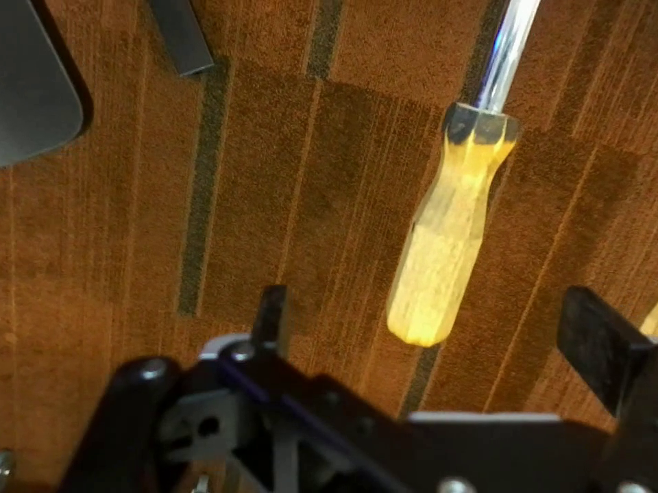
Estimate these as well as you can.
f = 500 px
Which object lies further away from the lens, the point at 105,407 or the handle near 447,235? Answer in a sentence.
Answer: The handle near 447,235, it's more distant.
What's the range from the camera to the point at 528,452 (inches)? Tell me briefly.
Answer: Somewhere near 3 in.
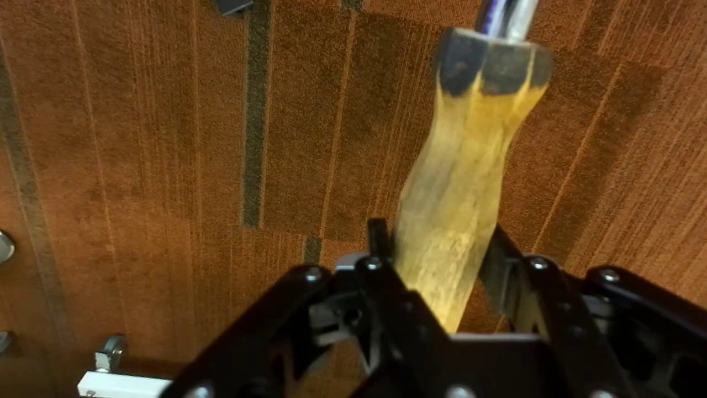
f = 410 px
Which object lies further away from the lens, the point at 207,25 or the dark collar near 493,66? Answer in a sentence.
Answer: The point at 207,25, it's more distant.
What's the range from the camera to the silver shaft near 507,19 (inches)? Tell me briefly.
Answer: Somewhere near 5 in.
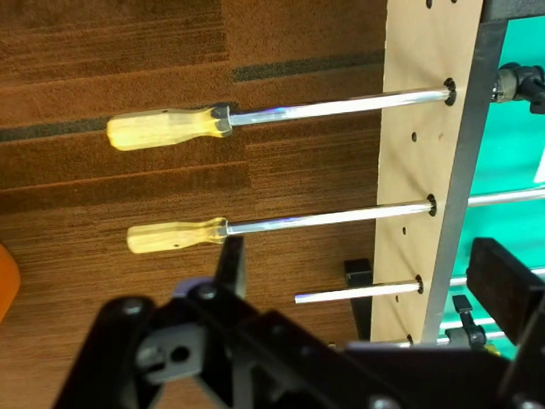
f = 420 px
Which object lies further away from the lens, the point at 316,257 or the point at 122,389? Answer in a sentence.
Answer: The point at 316,257, it's more distant.
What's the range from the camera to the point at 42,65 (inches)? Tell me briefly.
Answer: Somewhere near 47 in.
